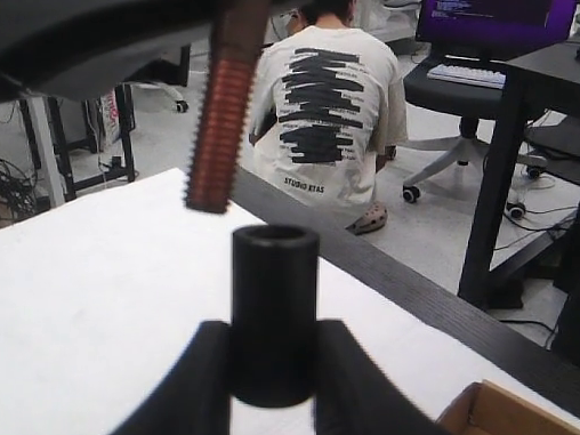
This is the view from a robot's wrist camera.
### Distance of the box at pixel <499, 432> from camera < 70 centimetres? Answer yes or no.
yes

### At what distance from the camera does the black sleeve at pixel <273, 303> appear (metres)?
approx. 0.109 metres

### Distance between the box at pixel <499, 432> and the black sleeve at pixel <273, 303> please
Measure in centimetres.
approx. 37.8 centimetres

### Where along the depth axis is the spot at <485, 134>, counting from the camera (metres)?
approx. 2.348 metres

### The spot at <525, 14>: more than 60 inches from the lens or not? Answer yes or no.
yes

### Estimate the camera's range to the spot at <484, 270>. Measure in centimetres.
approx. 150.5 centimetres

